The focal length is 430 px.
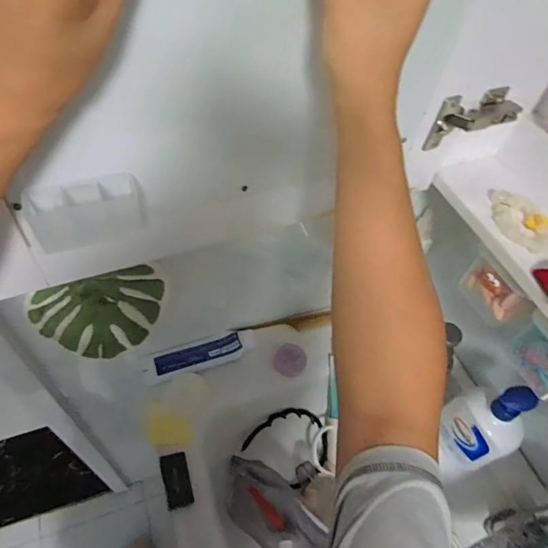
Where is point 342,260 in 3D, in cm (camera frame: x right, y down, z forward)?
(4.7, -1.0, 30.4)

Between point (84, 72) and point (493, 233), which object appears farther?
point (493, 233)

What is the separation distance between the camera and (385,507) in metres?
0.253

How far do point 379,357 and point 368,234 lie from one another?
0.083m

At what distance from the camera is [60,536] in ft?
4.265

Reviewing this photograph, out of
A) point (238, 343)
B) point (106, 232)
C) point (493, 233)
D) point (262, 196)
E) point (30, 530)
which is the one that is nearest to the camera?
point (106, 232)

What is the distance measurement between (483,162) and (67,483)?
57.60 inches

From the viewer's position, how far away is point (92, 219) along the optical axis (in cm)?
34.0

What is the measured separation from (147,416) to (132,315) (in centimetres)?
18.1

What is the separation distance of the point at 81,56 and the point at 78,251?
192mm

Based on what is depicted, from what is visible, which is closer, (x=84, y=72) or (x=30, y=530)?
(x=84, y=72)

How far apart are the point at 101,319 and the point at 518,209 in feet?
1.649

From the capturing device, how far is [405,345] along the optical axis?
0.288m

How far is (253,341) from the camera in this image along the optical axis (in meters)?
0.722

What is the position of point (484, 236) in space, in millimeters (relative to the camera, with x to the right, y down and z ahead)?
(224, -41, 476)

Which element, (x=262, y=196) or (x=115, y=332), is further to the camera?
(x=115, y=332)

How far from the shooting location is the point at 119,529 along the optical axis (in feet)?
4.397

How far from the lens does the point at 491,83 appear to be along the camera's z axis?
446mm

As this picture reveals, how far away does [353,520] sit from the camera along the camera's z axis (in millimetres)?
257

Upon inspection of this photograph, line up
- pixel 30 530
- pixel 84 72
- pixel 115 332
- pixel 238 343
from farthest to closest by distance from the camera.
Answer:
pixel 30 530
pixel 238 343
pixel 115 332
pixel 84 72

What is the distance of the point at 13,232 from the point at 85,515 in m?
1.337

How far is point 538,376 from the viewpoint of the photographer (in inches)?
18.36

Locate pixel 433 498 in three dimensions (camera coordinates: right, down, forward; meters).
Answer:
(0.095, 0.135, 0.268)
